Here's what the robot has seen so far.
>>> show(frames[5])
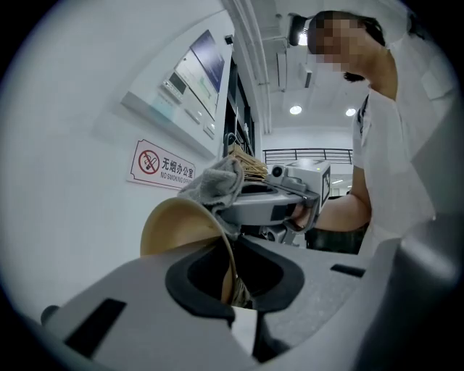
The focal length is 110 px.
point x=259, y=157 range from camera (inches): 158
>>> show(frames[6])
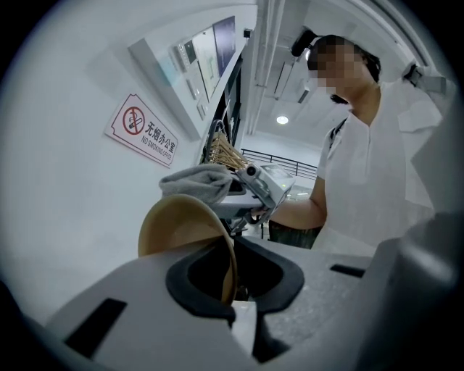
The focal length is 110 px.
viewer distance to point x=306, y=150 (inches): 192
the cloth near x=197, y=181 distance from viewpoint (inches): 4
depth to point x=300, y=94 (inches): 110
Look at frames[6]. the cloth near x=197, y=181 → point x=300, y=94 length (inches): 190
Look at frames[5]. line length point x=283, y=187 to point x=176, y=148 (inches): 14
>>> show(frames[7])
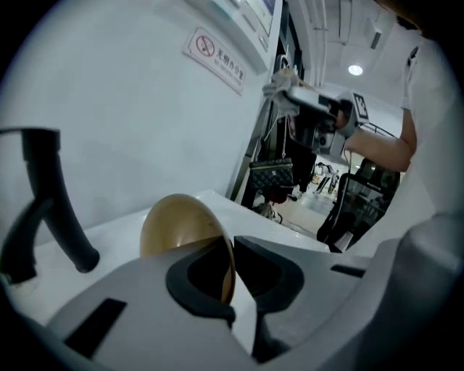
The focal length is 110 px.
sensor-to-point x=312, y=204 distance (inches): 107
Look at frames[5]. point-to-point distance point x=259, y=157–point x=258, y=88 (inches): 95
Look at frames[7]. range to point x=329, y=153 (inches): 6
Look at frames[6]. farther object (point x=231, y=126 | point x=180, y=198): point x=231, y=126
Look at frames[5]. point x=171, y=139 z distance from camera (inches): 13
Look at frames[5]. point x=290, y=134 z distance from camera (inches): 178
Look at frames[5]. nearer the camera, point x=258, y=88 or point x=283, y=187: point x=283, y=187
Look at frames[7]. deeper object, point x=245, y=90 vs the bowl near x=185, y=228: point x=245, y=90
